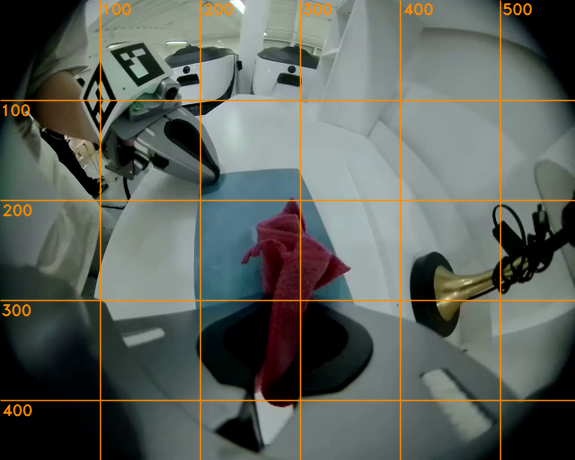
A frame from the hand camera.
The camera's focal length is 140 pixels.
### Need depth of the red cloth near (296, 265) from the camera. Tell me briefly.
The camera is 0.086 m from the red cloth near (296, 265).

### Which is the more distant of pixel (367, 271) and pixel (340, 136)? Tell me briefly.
It's pixel (340, 136).

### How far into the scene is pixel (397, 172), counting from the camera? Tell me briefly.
Approximately 0.315 m.

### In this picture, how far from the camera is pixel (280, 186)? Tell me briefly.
I'd estimate 0.188 m.

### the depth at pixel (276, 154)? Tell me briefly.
Maybe 0.235 m.

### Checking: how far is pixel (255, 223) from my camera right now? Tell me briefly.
Estimated at 0.151 m.

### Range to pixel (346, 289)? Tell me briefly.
Pixel (346, 289) sits about 0.136 m away.

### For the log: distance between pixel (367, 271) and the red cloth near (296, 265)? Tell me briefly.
0.117 m

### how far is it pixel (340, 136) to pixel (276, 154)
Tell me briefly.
Just about 0.261 m.

